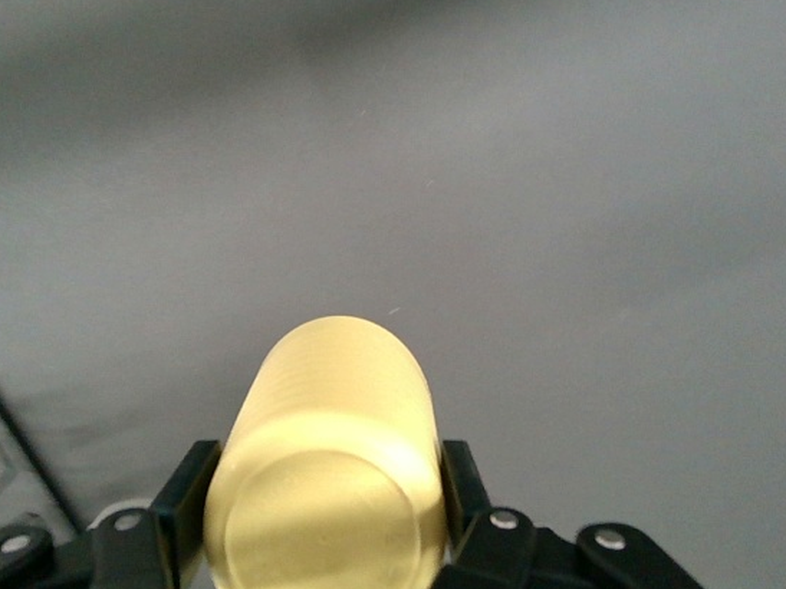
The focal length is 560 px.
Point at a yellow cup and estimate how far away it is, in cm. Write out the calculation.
Position in the image: (325, 506)
Opposite edges: (217, 468), (438, 468)
Size in pixels = 438 - 217 = 221 px
Physical size ~ 5.4 cm
Depth = focal length * physical size / size in pixels = 560 * 5.4 / 221 = 13.7 cm
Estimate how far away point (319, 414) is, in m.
0.14
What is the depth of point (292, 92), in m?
0.48
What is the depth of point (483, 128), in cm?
48.6
